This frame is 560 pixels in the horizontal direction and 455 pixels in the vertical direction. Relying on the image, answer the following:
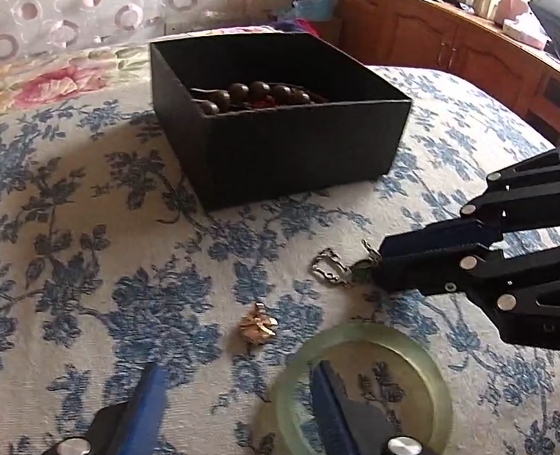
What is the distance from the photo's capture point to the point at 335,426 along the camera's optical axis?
84 millimetres

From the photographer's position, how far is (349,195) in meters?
0.236

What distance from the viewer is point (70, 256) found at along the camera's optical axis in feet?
0.576

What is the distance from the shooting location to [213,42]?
266 millimetres

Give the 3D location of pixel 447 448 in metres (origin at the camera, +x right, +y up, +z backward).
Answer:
(0.070, -0.085, -0.130)

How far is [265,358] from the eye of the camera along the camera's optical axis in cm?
15.2

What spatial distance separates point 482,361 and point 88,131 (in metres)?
0.286

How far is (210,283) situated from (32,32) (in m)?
2.024

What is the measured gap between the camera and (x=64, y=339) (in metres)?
0.143

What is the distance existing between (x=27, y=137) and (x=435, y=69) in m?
1.562

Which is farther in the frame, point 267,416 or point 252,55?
point 252,55

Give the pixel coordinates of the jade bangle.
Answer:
(370, 335)

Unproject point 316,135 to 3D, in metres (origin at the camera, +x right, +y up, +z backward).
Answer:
(0.019, 0.048, -0.204)

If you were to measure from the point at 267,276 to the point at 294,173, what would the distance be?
0.064 meters

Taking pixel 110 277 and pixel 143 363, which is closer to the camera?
pixel 143 363

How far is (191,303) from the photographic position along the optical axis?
16.6 cm

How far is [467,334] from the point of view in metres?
0.173

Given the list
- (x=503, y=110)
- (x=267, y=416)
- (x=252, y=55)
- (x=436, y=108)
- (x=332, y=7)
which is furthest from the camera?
(x=332, y=7)
